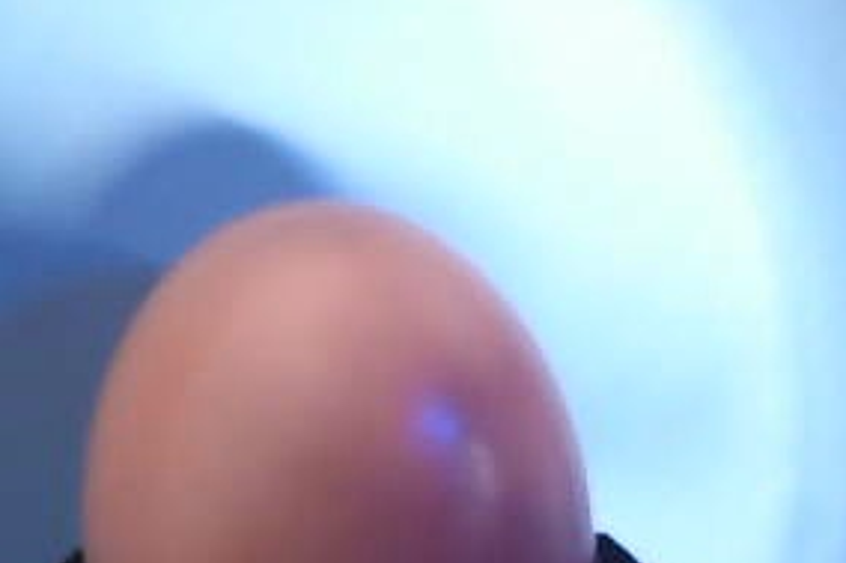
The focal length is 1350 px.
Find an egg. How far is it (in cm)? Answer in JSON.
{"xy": [338, 528], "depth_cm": 9.7}
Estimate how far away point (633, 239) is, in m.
0.174
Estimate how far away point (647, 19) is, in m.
0.174
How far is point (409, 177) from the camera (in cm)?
16.9
